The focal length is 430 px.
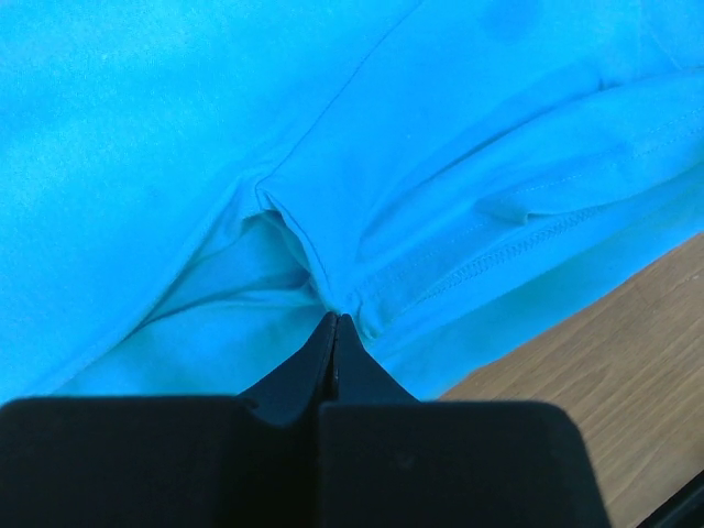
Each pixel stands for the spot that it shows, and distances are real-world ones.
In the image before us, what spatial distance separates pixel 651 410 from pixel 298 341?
0.693 feet

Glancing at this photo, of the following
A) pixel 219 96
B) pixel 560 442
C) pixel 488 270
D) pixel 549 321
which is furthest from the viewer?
pixel 549 321

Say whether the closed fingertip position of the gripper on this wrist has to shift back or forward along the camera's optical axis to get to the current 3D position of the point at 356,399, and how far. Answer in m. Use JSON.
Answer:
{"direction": "back", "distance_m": 0.071}

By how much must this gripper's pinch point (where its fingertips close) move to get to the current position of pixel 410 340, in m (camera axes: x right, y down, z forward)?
(0.029, 0.010, 0.026)

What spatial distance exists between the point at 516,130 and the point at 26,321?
195mm

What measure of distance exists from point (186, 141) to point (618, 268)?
0.647 ft

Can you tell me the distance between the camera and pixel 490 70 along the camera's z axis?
169 millimetres

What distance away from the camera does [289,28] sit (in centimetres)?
14.8

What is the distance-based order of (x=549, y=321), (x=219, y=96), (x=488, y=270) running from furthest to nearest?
(x=549, y=321), (x=488, y=270), (x=219, y=96)

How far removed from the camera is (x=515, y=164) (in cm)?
17.0

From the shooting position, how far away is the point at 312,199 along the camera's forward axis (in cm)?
15.5

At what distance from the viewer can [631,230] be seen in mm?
200

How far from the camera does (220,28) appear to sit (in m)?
0.14

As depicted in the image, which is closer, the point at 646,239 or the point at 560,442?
the point at 560,442

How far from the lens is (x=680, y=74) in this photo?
18.4cm

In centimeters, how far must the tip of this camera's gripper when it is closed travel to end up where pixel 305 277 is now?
2.6

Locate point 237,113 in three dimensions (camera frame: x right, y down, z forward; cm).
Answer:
(-4.1, -5.4, 15.0)

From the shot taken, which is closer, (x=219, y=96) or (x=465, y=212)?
(x=219, y=96)

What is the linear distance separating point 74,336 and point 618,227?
22.3 cm

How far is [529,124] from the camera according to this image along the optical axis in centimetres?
17.1

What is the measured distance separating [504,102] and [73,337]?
18.6cm

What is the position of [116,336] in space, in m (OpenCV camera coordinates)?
(-0.086, 0.024, 0.153)

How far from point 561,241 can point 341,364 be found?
123mm

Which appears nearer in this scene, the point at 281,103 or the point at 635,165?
the point at 281,103

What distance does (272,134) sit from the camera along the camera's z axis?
15.4 centimetres

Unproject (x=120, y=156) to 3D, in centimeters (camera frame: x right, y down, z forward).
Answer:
(-7.9, -3.8, 14.5)

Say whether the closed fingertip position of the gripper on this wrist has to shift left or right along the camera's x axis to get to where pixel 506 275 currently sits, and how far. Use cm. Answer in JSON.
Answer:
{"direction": "right", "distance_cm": 6.7}
